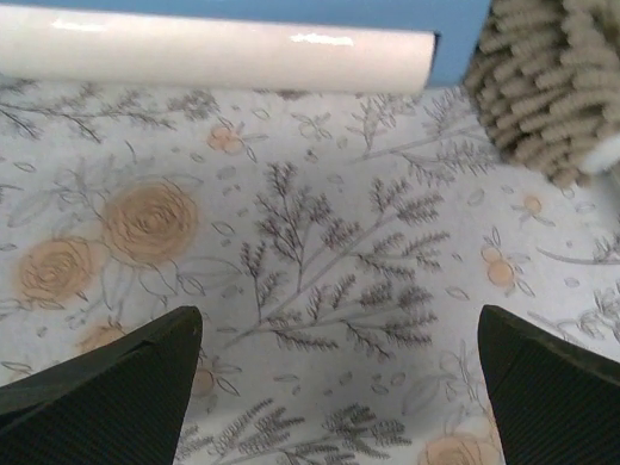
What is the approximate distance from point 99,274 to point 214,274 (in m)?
0.05

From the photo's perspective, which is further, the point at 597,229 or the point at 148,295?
the point at 597,229

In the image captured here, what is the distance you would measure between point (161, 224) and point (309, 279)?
6.8 cm

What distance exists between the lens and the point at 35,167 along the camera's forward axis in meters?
0.21

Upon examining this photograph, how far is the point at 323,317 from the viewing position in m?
0.19

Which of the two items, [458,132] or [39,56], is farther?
[458,132]

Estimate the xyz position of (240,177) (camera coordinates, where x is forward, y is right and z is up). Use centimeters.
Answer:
(21.7, -3.2, 2.5)

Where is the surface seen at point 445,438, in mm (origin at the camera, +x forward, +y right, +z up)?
(179, 54, -83)

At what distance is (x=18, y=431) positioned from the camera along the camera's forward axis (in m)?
0.07

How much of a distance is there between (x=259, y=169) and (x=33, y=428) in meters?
0.16

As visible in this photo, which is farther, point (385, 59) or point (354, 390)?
point (385, 59)

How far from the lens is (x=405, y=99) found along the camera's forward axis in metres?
0.24

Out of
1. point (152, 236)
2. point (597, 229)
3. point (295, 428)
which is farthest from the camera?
point (597, 229)

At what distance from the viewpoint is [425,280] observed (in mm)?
205

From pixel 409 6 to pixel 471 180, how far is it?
85 mm

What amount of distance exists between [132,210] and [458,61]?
0.16 m

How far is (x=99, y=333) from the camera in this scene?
0.605ft

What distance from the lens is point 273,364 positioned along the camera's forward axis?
185 millimetres

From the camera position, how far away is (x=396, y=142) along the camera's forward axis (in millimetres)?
232

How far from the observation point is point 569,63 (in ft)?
0.63

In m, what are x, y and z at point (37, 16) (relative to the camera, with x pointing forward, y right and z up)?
(0.193, -0.108, 0.085)

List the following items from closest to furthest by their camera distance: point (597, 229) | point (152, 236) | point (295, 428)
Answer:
point (295, 428) → point (152, 236) → point (597, 229)

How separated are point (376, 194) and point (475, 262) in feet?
0.18
